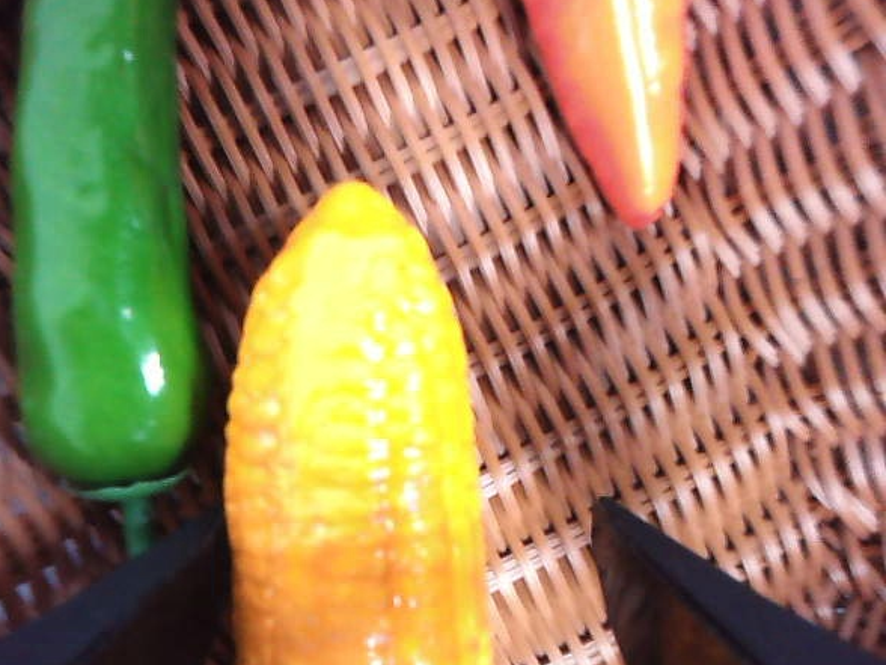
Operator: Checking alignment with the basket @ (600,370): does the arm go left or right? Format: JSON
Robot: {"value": "right"}
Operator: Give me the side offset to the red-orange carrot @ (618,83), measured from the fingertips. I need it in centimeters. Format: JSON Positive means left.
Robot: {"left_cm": -3.6}
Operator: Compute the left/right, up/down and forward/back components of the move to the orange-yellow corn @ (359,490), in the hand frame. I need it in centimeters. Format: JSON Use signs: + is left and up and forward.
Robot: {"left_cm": 0.9, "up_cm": 2.0, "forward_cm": -2.3}
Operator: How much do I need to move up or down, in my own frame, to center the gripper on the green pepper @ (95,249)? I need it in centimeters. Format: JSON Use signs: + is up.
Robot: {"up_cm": 4.8}
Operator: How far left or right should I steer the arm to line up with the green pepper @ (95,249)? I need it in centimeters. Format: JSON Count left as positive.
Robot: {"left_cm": 5.3}
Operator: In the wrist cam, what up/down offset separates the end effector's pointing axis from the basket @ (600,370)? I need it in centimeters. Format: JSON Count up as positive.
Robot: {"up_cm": 1.7}
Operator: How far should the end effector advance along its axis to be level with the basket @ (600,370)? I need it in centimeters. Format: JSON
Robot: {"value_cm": 3.1}
